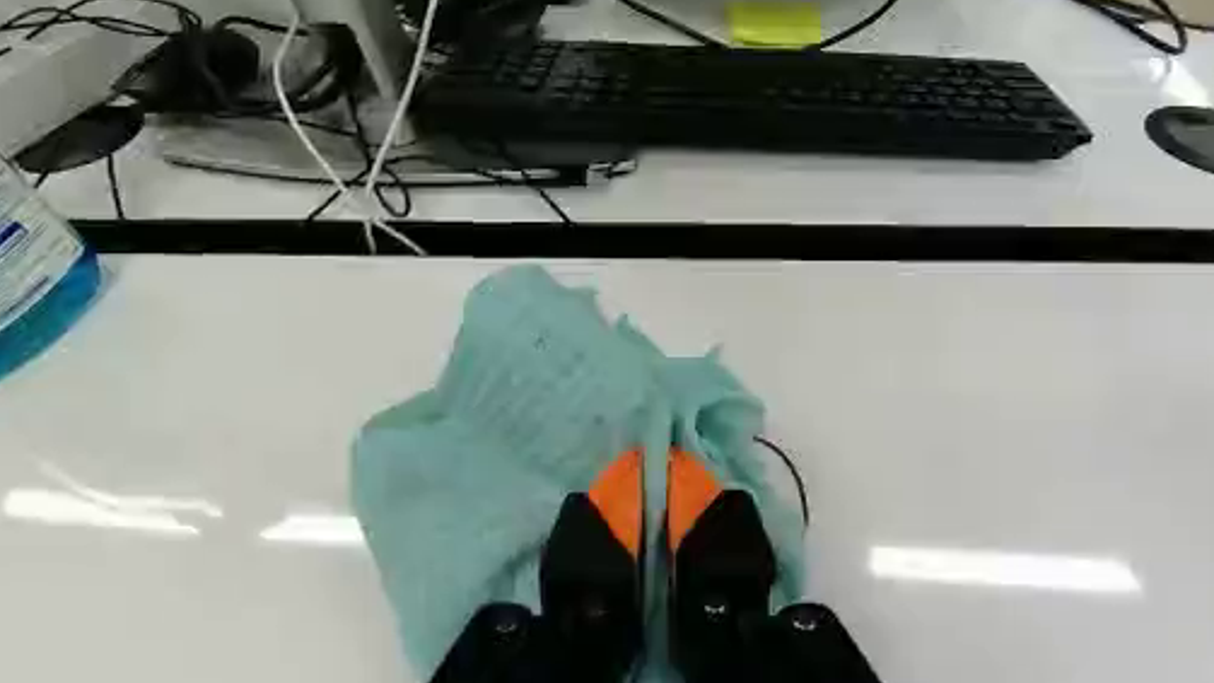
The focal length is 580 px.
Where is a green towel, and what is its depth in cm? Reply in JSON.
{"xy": [495, 418], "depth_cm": 19.6}
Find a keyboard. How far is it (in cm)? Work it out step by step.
Pixel: (763, 100)
Opposite edges: (421, 85), (1075, 113)
Size in pixels = √((1075 − 421)² + (113 − 85)²) = 655 px
Physical size ≈ 43.4 cm
Depth = focal length × physical size / size in pixels = 580 × 43.4 / 655 = 38.4 cm
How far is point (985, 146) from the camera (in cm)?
37.5
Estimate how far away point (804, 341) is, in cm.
30.2
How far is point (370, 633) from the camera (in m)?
0.218
